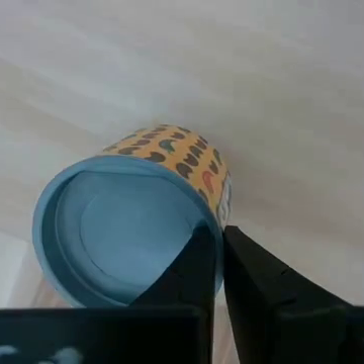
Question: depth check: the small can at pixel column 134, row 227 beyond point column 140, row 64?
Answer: nope

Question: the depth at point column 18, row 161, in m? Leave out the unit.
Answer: 0.168

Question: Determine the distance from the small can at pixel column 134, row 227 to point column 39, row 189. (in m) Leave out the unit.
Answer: 0.081

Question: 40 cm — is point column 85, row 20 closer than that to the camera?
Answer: yep

